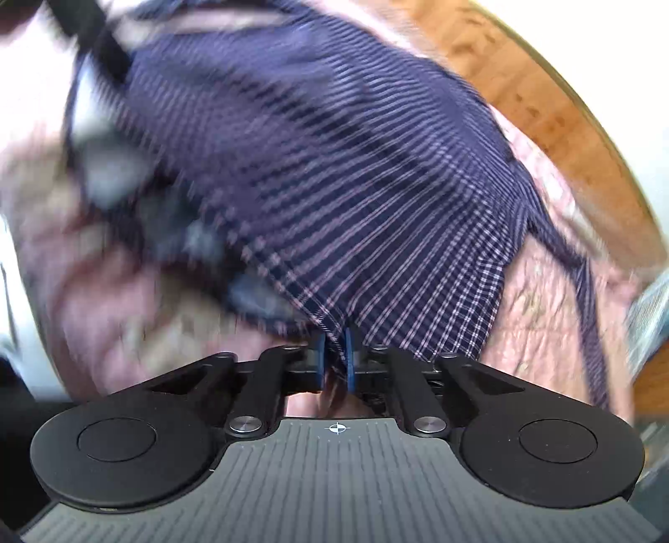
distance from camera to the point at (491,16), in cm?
48.0

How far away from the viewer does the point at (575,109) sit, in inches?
20.2

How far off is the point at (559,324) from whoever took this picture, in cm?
35.3

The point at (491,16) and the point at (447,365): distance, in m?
0.775

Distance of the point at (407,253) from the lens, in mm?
261

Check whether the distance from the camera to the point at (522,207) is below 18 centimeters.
Nope.

